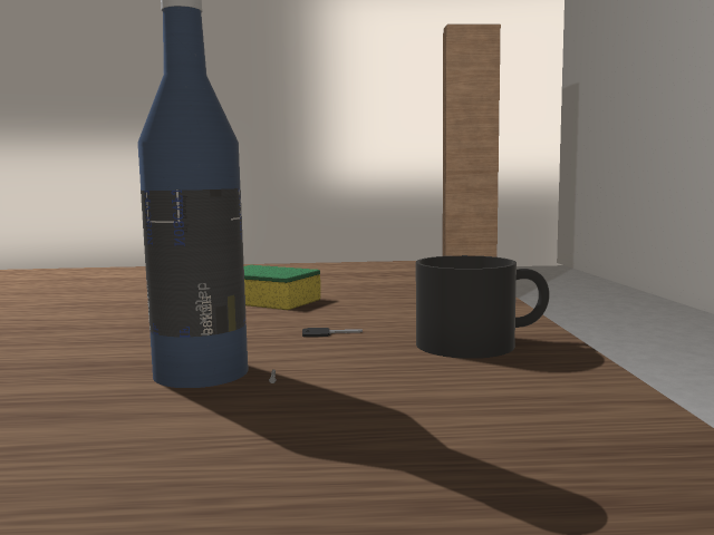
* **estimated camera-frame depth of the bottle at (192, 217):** 0.47 metres.
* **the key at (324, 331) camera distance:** 0.65 metres.
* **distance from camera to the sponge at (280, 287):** 0.76 metres.
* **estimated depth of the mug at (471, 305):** 0.55 metres.
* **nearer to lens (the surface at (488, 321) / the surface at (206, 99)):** The surface at (206, 99).
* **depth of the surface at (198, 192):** 0.47 metres.
